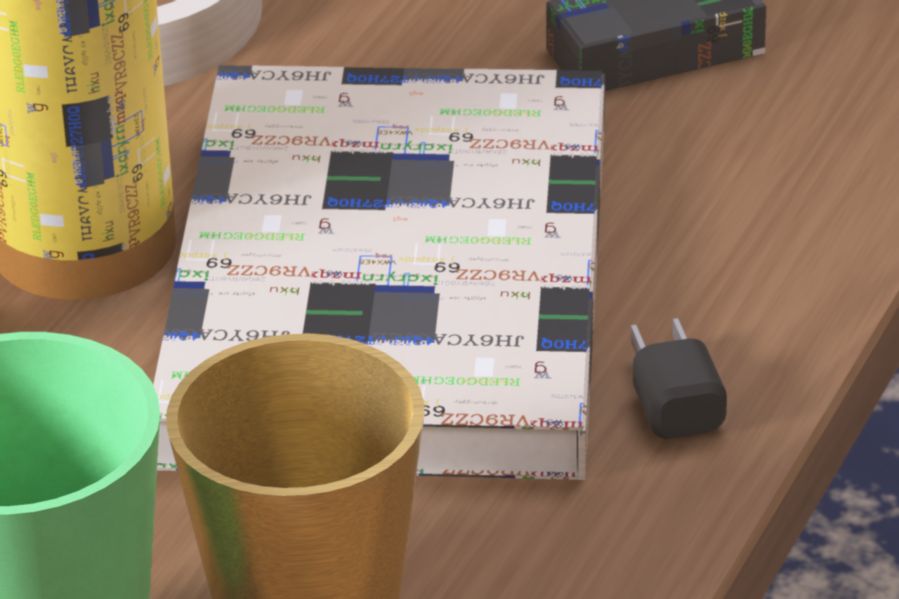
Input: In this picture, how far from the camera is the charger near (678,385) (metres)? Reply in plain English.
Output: The charger near (678,385) sits about 1.058 m away.
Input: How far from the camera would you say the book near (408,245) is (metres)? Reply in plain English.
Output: Approximately 1.114 m.
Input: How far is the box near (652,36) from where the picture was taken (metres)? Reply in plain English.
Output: Looks like 1.205 m.
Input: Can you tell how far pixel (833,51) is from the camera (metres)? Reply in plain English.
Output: It's about 1.227 m away.
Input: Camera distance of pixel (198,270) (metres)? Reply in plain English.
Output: 1.106 m, roughly.
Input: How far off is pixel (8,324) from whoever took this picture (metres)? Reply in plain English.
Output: Depth: 1.119 m.
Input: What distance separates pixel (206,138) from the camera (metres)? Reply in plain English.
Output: 1.162 m.
